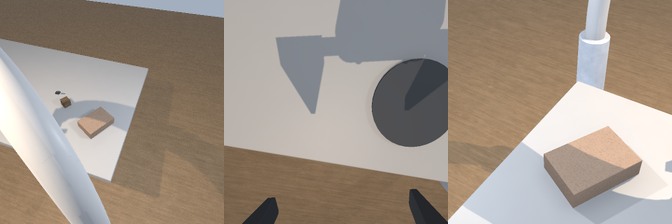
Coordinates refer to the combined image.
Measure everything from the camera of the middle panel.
Prompt: Which way to the coaster from the tool tip, left or right?
[1] right [2] left
Response: 1

Prompt: If we only count the gripper's forward direction, how far is the coaster from the fingertips?
[1] 2 centimeters [2] 4 centimeters [3] 1 centimeter [4] 9 centimeters
Response: 4

Prompt: Determine the vertical component, in the gripper camera image, of the coaster's offset from the gripper's pointing line.
[1] down 4 centimeters [2] up 4 centimeters
Response: 2

